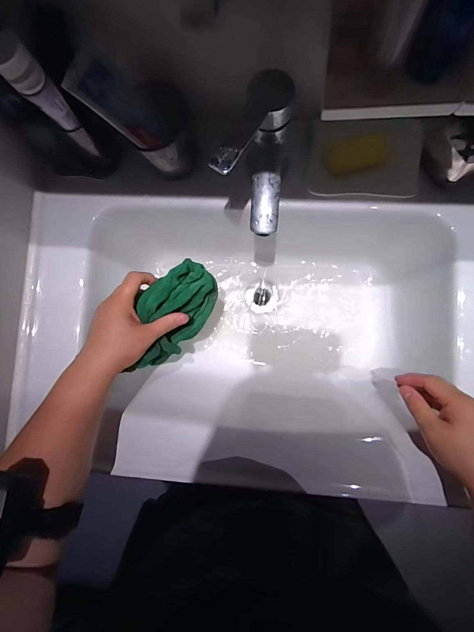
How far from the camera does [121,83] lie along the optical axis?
33.5 cm

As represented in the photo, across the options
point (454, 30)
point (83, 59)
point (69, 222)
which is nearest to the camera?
point (454, 30)

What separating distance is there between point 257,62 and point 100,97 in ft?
0.584

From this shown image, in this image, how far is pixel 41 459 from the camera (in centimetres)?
29.3

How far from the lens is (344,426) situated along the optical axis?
431mm

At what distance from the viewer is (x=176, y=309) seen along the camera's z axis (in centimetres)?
38.2

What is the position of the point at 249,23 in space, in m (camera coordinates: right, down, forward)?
(0.013, -0.306, 0.331)

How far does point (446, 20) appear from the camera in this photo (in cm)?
24.3

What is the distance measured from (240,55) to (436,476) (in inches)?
21.32

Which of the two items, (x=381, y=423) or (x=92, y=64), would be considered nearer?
(x=92, y=64)

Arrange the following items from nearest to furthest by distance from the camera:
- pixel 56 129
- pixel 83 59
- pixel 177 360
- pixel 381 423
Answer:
pixel 83 59 → pixel 56 129 → pixel 381 423 → pixel 177 360

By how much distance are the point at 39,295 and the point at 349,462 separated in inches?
18.63

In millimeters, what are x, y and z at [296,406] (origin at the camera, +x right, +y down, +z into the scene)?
(89, 136, 473)

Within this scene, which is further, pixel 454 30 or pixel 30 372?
pixel 30 372

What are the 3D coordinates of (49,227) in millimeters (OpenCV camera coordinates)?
(-267, -126, 451)

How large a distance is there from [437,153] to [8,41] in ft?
1.484

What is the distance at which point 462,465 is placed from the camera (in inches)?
12.15

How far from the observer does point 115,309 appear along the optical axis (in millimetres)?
352

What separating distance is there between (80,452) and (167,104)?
1.278ft

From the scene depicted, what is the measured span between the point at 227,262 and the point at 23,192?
317mm

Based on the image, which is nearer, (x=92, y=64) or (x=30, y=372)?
(x=92, y=64)

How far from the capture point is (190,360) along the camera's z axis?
1.823 feet

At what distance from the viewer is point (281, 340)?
0.574m
